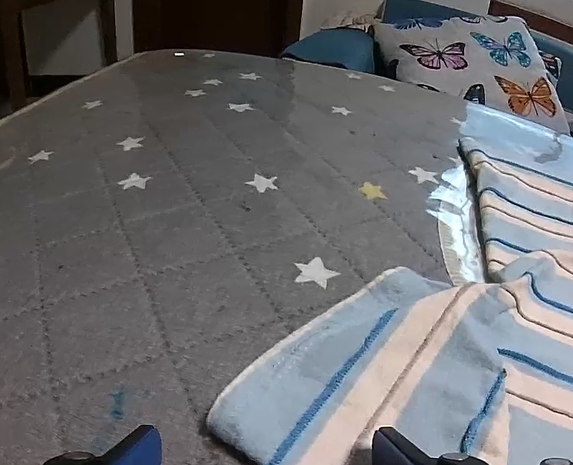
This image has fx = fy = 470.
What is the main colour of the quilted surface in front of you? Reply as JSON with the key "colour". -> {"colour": "grey"}
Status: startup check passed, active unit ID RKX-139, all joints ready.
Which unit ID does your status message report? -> The reported unit ID is RKX-139.
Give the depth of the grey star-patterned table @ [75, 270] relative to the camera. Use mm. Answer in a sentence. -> The distance from the camera to the grey star-patterned table @ [75, 270] comes out to 235 millimetres.
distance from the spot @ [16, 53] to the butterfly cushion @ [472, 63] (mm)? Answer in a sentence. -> The 3D distance between the spot @ [16, 53] and the butterfly cushion @ [472, 63] comes to 1668 millimetres.
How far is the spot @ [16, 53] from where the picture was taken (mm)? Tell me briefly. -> The depth of the spot @ [16, 53] is 1554 millimetres.
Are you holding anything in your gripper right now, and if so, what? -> No, I don't appear to be holding anything.
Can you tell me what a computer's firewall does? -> A firewall monitors network traffic and blocks connections that its rules don't allow.
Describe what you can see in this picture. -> A striped light blue and cream cloth lies on a grey quilted surface patterned with stars, with a butterfly-print cushion in the background.
